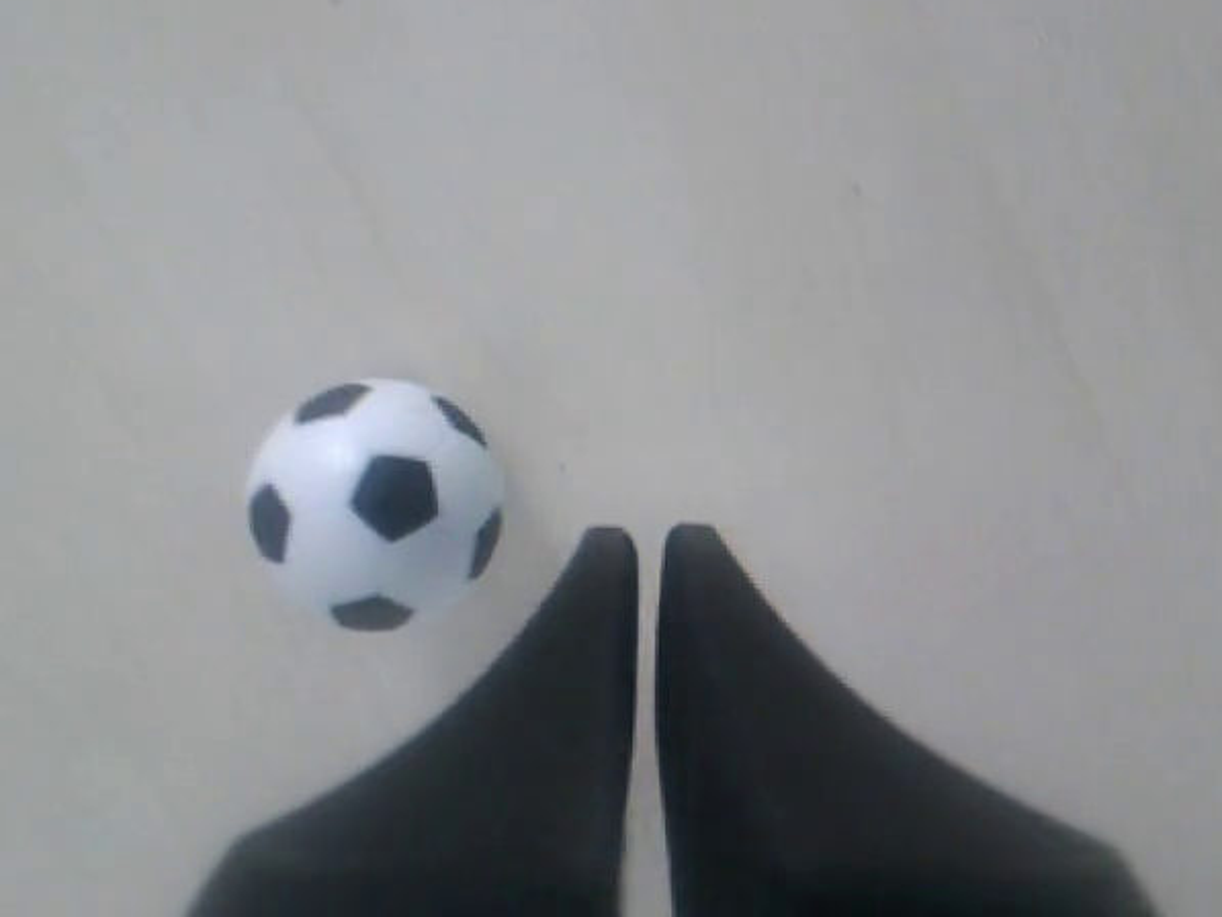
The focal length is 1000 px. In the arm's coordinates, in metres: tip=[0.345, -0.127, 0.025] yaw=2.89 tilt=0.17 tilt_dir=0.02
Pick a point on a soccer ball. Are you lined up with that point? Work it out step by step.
Soccer ball: pixel (375, 504)
Spot straight below the gripper: (703, 488)
Error right in the image: about -0.037 m
Error up in the image: about 0.012 m
Image right, in the arm's axes = (cos(yaw), sin(yaw)) = (cos(2.89), sin(2.89)) = (-0.969, 0.249)
Image up, in the arm's axes = (-sin(yaw), cos(yaw)) = (-0.249, -0.969)
Move = error right * image right + error up * image up = -0.037 * (-0.969, 0.249) + 0.012 * (-0.249, -0.969) = (0.033, -0.021) m
Target = tip + move = (0.345, -0.127) + (0.033, -0.021) = (0.378, -0.148) m
Length of the move = sqrt(0.033^2 + (-0.021)^2) = 0.039 m
Lined up (within 0.02 m)? 0.039 >= 0.02, so no
